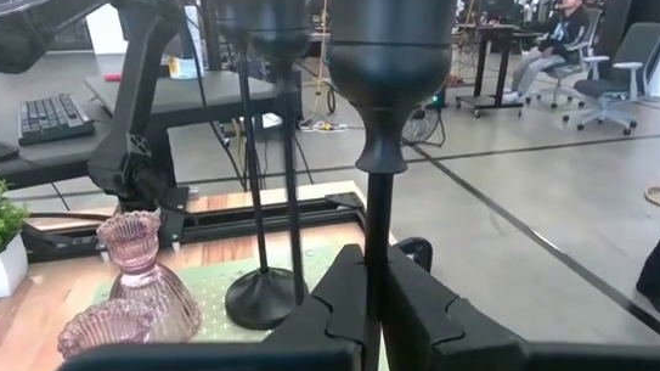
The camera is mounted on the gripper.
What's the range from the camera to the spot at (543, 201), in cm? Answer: 262.1 cm
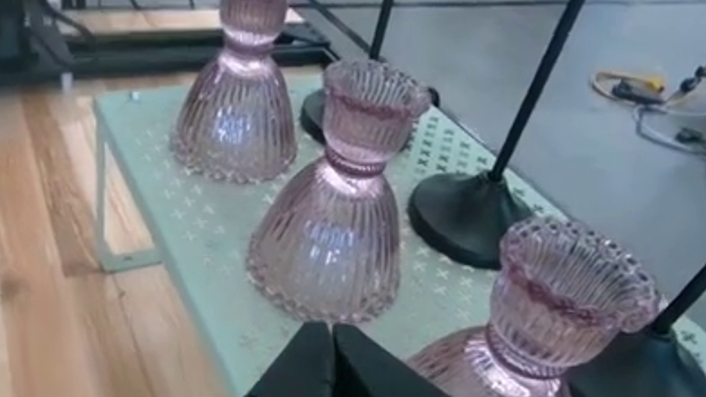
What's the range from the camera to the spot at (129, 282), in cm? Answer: 39.9 cm
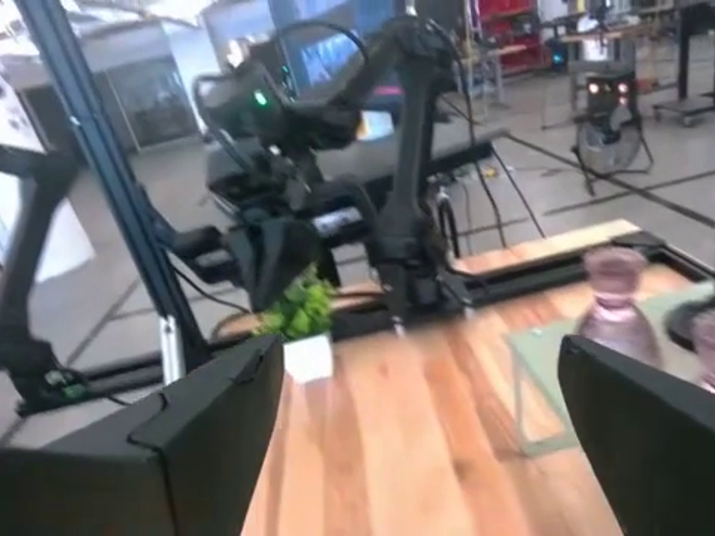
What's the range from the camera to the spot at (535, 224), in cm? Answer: 296.0 cm
